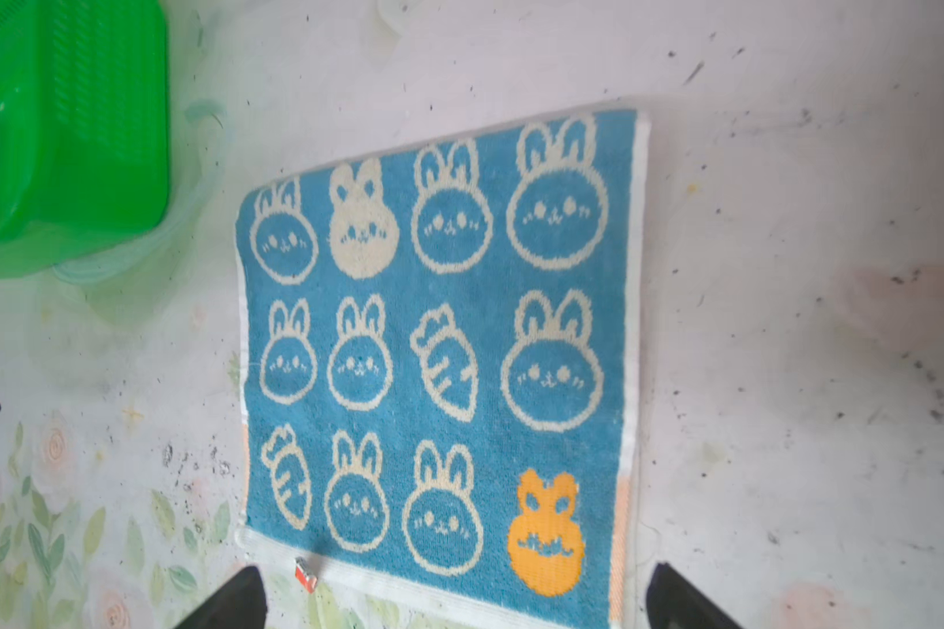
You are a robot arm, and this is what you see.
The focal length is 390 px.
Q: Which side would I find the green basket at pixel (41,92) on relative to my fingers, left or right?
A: Left
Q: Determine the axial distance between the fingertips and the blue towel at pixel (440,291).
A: 155 millimetres
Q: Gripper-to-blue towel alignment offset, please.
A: Left 6 millimetres, then up 22 millimetres
